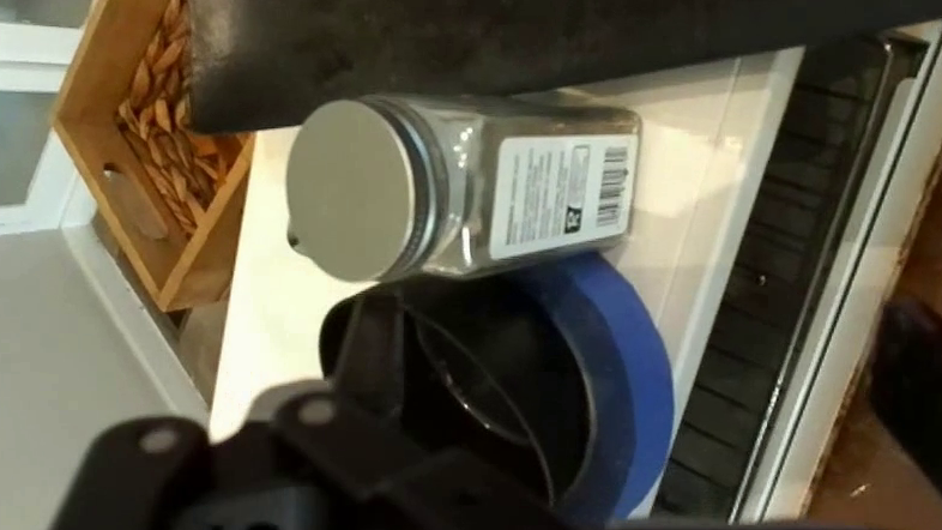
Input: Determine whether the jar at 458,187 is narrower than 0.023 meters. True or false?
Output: false
